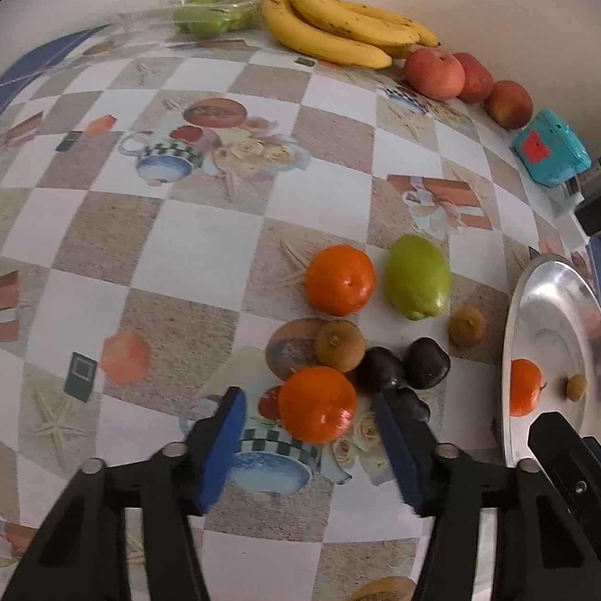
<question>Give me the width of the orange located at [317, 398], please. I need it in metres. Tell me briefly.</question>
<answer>Approximately 0.035 m.</answer>
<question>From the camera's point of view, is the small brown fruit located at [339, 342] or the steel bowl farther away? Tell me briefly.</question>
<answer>The steel bowl is farther.</answer>
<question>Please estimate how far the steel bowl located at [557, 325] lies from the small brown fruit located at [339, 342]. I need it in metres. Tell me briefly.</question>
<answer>It comes to 0.240 m.</answer>
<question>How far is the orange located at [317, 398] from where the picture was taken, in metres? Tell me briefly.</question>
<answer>The camera is 0.124 m from the orange located at [317, 398].</answer>
